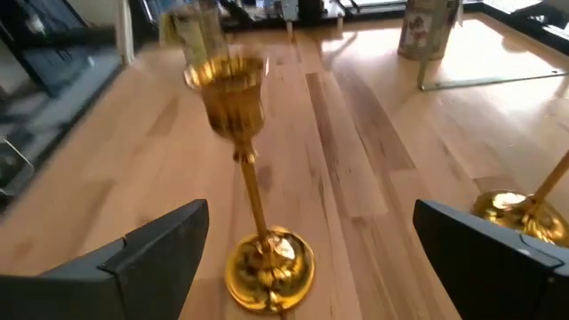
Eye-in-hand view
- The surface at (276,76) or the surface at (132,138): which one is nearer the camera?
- the surface at (132,138)
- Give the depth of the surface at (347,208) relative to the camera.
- That's 25.5 cm.
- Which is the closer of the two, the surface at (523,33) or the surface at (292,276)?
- The surface at (292,276), I think.
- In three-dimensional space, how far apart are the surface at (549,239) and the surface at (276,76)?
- It's about 37.6 cm.
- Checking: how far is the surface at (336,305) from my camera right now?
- Around 19.5 cm.
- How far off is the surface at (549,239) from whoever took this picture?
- 20.8 cm or so.
